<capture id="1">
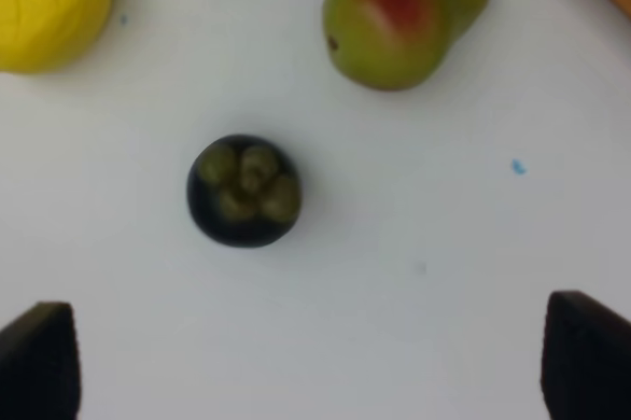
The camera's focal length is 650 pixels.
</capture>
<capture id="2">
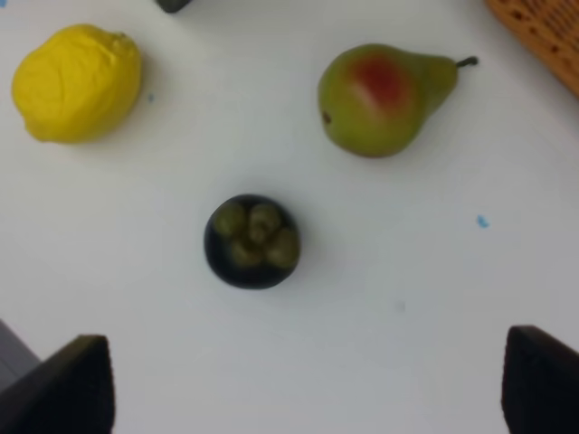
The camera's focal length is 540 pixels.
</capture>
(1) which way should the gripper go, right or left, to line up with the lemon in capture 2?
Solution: Left
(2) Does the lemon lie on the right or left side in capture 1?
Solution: Left
